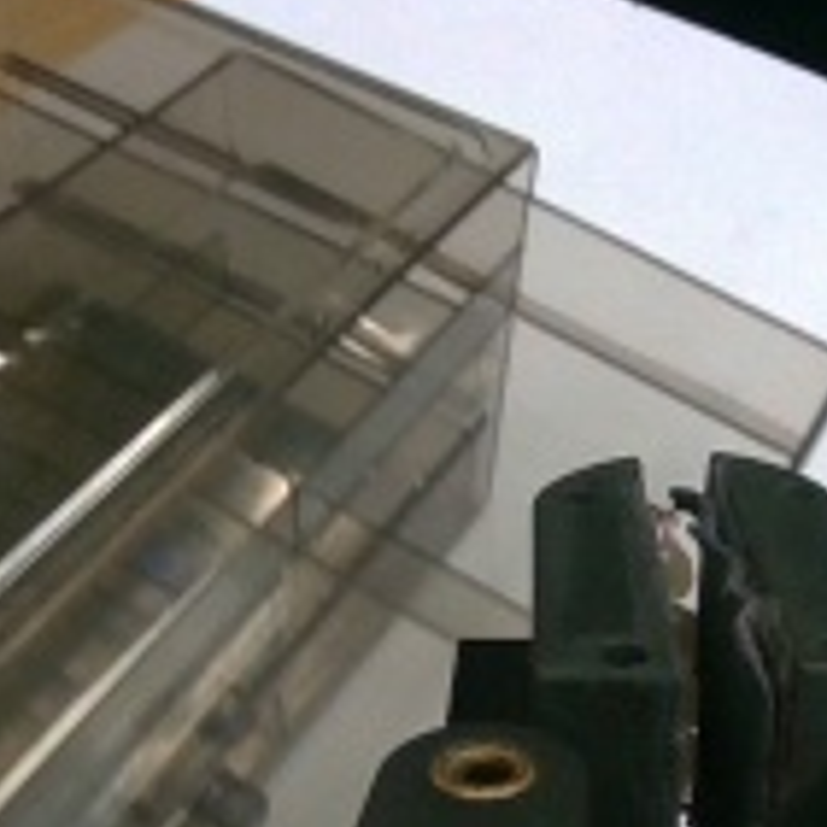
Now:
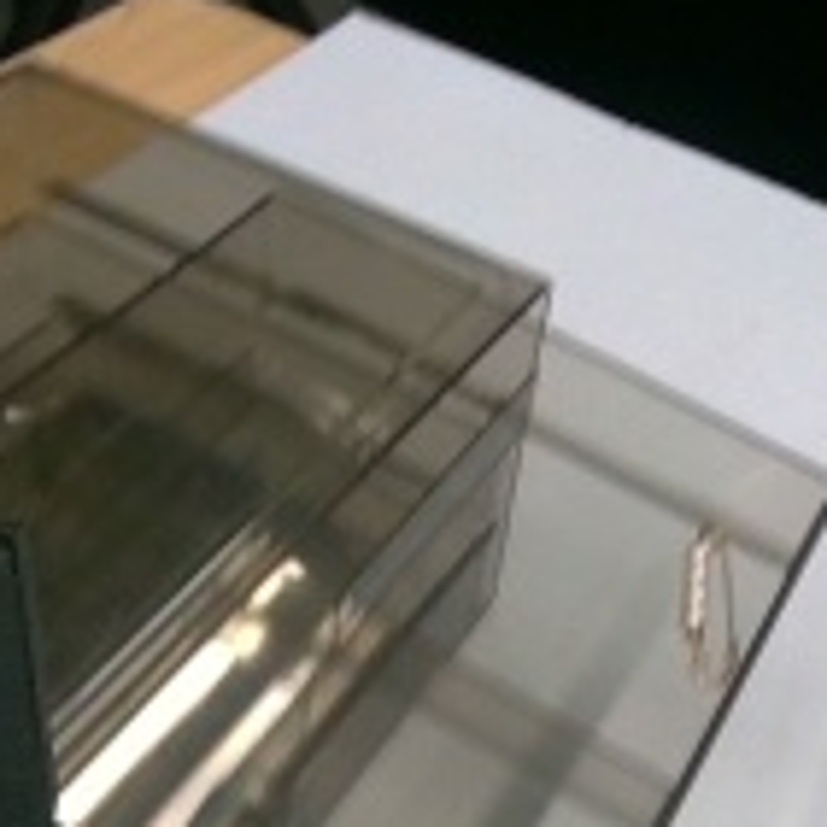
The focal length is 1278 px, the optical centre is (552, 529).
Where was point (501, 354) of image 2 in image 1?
[482, 221]
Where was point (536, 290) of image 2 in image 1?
[520, 152]
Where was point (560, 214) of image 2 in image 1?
[564, 96]
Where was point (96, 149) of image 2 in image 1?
[50, 14]
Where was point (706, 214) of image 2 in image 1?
[721, 95]
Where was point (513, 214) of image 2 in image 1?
[514, 97]
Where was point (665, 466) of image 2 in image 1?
[663, 346]
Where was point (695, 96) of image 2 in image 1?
out of view
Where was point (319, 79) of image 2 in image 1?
out of view
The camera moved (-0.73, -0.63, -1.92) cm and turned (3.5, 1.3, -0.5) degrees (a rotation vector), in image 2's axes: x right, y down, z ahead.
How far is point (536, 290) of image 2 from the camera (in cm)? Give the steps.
Match in image 1: (520, 152)
Lens distortion: small
Corrected for the turn = (520, 152) rotated by (-3.5, -1.3, 0.5) degrees = (495, 235)
Disparity in y = 235 - 290 = -55 px
Pixels from centre = 235 - 529 = -294 px
Depth = (focal length * move down - pixels from centre * move ahead) / disparity = (1278 * (-0.63) - (-294) * (-1.92)) / (-55) = (-805.14 - 564.48) / (-55) = -1369.62 / (-55) = 24.9 cm
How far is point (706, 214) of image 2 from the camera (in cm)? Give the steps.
Match in image 1: (721, 95)
Lens distortion: small
Corrected for the turn = (721, 95) rotated by (-3.5, -1.3, 0.5) degrees = (692, 183)
Disparity in y = 183 - 214 = -31 px
Pixels from centre = 183 - 529 = -346 px
Depth = (focal length * move down - pixels from centre * move ahead) / disparity = (1278 * (-0.63) - (-346) * (-1.92)) / (-31) = (-805.14 - 664.32) / (-31) = -1469.46 / (-31) = 47.4 cm
